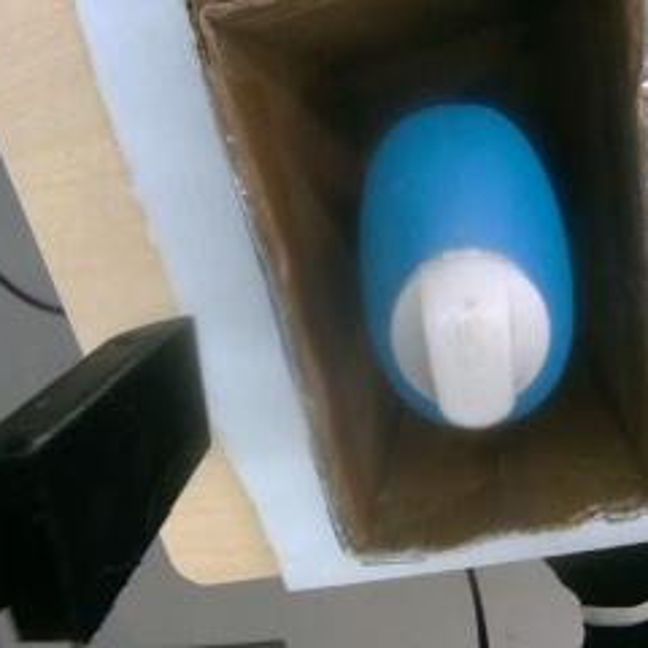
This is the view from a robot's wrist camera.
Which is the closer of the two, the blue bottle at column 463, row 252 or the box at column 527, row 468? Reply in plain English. Of the two, the blue bottle at column 463, row 252 and the box at column 527, row 468, the one nearest the camera is the blue bottle.
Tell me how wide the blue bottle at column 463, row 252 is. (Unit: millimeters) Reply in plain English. From the image, the width of the blue bottle at column 463, row 252 is estimated at 51 mm.
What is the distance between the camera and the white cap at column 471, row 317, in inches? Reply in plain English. The camera sees the white cap at column 471, row 317 at a depth of 4.4 in.
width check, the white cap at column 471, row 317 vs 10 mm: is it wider yes
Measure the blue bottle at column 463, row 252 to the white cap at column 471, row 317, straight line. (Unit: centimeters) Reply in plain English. The blue bottle at column 463, row 252 and the white cap at column 471, row 317 sit about 1.9 cm from each other.
